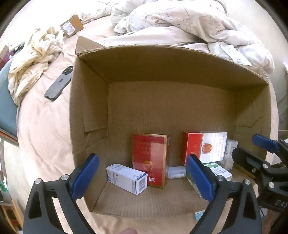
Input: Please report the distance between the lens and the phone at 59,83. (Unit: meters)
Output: 0.272 m
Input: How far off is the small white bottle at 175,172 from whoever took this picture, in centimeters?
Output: 15.9 cm
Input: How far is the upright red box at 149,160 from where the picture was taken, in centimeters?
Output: 14.6 cm
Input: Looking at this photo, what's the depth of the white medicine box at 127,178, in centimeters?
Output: 13.5 cm
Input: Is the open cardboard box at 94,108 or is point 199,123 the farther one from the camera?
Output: point 199,123
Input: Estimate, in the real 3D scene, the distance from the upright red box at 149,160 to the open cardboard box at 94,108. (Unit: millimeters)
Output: 101 mm
